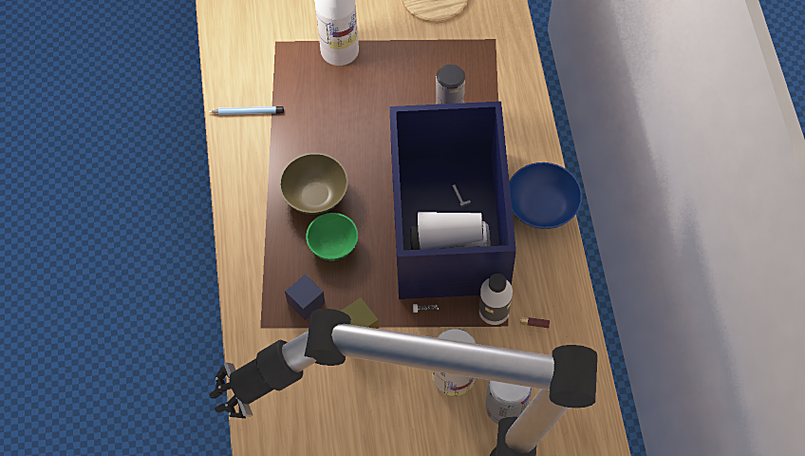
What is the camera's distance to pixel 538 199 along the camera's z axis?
8.008 feet

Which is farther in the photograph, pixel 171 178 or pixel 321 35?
pixel 171 178

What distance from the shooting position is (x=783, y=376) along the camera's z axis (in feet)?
6.58

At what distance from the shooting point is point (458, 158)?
2486 mm

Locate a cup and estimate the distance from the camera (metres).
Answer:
(449,229), 2.252 metres

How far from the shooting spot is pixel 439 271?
2260 mm

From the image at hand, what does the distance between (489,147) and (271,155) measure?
413 millimetres

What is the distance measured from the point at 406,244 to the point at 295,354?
1.519 feet

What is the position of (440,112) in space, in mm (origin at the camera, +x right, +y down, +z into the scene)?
(69, -206, 2348)

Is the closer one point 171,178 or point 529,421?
point 529,421

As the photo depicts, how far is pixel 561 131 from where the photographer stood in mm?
3452

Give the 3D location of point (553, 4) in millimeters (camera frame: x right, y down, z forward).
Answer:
(399, -590, 3466)

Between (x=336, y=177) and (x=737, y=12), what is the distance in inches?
31.87

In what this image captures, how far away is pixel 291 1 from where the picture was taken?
2.67m

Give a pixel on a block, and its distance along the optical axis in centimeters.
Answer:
(305,296), 230.5 centimeters

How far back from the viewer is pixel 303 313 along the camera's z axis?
2.31m

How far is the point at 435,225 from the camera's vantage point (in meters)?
2.25

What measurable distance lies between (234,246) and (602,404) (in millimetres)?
721
